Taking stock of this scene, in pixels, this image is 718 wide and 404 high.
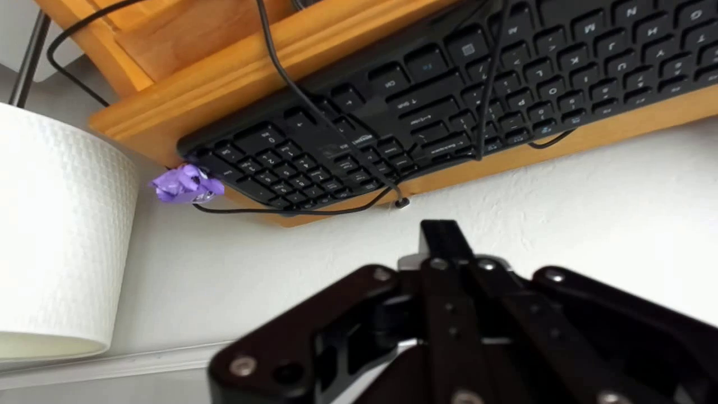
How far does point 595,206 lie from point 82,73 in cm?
96.1

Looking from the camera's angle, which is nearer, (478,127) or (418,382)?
(418,382)

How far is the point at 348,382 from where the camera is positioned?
11.1 cm

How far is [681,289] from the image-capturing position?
0.344 m

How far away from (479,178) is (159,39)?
318 millimetres

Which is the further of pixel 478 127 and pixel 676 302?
pixel 676 302

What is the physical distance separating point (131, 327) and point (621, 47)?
2.112 ft

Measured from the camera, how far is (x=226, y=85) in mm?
266

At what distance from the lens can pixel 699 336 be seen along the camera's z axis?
95mm

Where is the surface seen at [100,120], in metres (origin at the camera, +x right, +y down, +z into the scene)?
(-0.189, -0.061, 0.299)

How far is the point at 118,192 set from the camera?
1.650 feet

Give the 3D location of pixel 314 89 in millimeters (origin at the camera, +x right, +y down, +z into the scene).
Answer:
(-29, -70, 252)

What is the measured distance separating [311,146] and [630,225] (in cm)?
29.4

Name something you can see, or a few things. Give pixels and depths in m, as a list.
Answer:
- white lampshade (61, 236): 0.422 m

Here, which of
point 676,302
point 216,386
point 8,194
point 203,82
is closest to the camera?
point 216,386

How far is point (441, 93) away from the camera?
0.830 feet

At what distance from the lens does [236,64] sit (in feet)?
0.838

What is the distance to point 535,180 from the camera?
0.415 m
